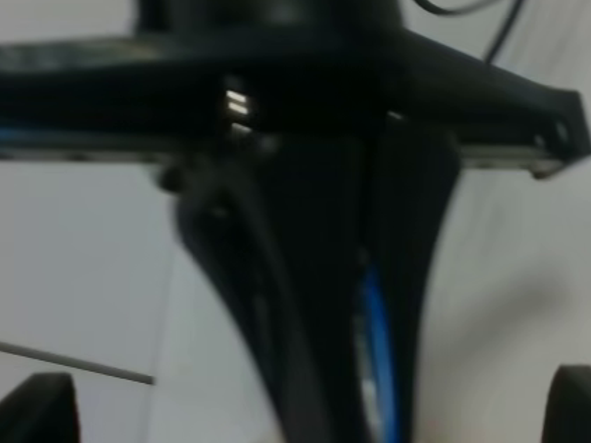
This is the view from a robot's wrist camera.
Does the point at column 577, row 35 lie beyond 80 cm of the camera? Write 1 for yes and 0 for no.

0

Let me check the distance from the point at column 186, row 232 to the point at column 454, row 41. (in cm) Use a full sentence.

The direct distance between the point at column 186, row 232 and the point at column 454, row 41 works out to 27.7 cm.

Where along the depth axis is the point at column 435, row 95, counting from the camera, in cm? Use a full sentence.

Seen from the camera, the point at column 435, row 95 lies at a depth of 20.7 cm.

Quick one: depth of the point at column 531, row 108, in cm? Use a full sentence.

Looking through the camera, the point at column 531, row 108 is about 23.2 cm away.

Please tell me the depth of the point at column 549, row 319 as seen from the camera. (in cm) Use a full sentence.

The range from the camera to the point at column 549, row 319 is 33.5 cm.

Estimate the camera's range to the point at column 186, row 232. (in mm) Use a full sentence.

From where the picture was taken, the point at column 186, row 232 is about 210 mm away.

